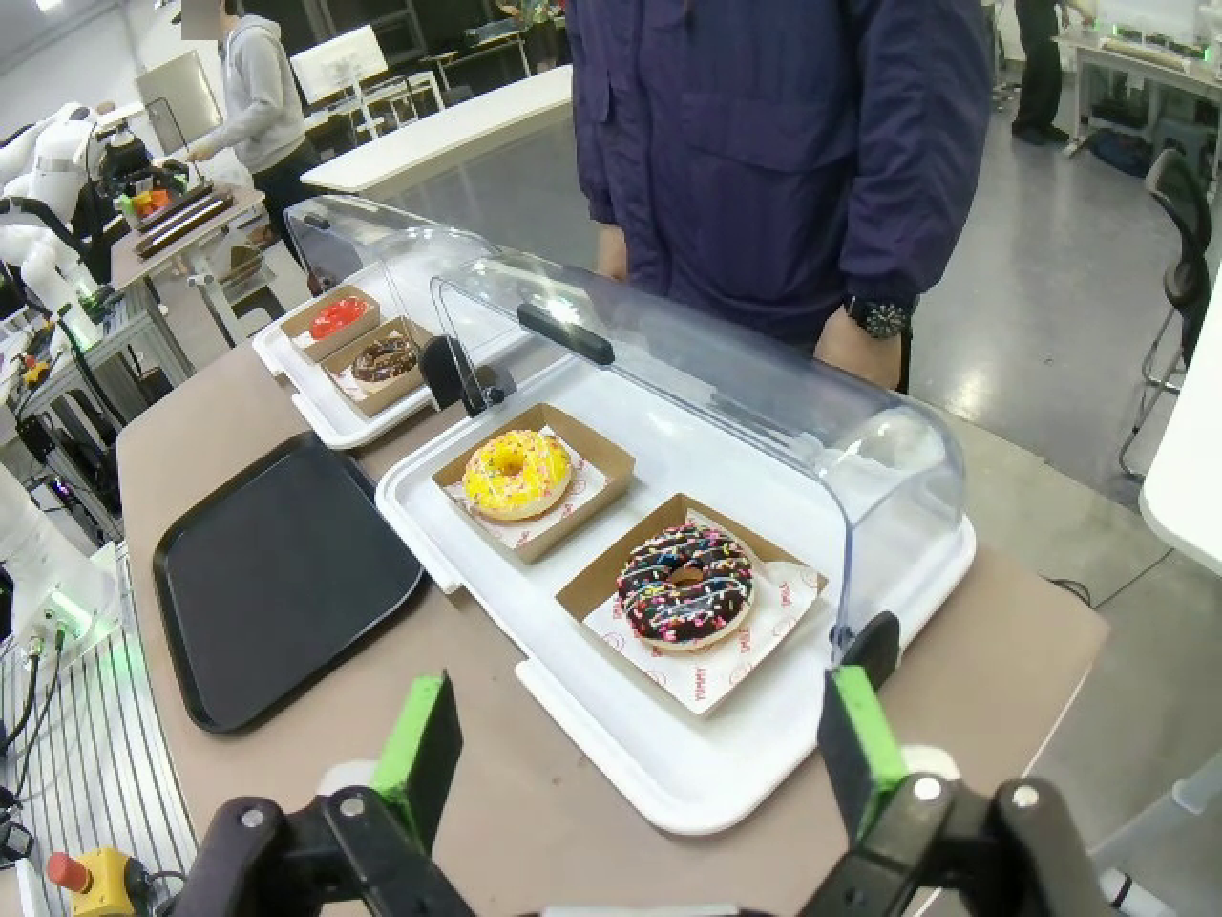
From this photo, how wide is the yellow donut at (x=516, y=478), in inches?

Something like 3.5in.

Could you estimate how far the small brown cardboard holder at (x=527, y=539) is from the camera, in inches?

About 21.1in from the camera.

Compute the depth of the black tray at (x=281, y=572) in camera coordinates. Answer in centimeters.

Roughly 62.2cm from the viewpoint.

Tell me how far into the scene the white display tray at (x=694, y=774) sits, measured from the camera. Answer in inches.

I'd estimate 15.4in.

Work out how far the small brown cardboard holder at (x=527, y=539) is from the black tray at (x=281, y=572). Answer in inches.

It comes to 10.6in.

